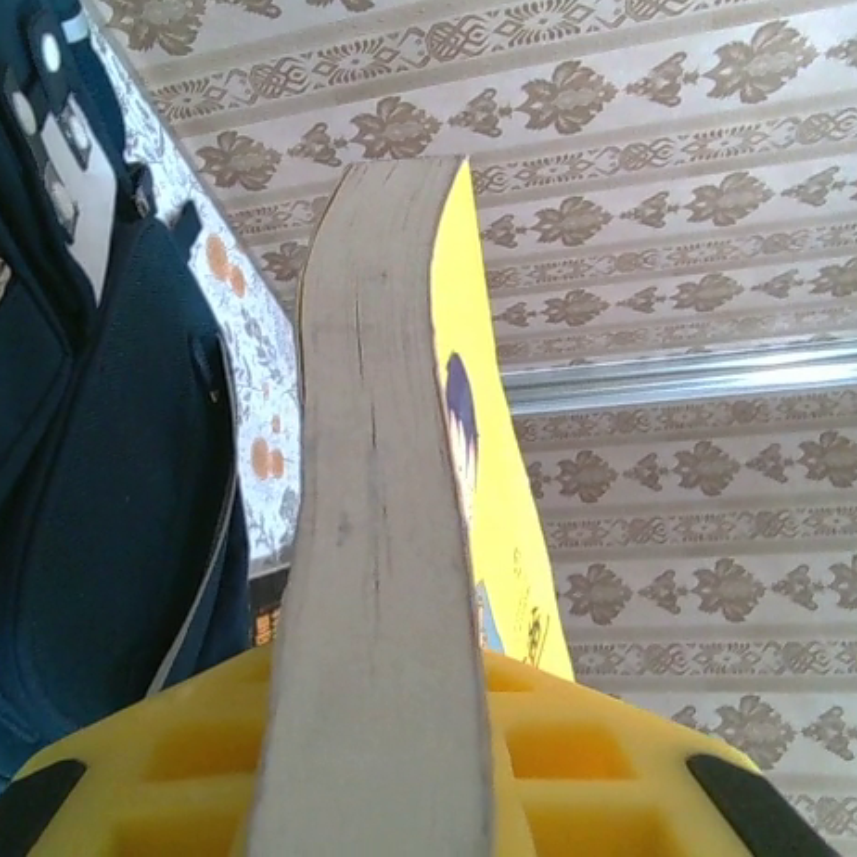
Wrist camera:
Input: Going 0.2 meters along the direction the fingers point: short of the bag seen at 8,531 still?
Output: no
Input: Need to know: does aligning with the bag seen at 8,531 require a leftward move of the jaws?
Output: yes
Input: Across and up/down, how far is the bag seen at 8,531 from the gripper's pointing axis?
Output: left 0.115 meters / down 0.059 meters
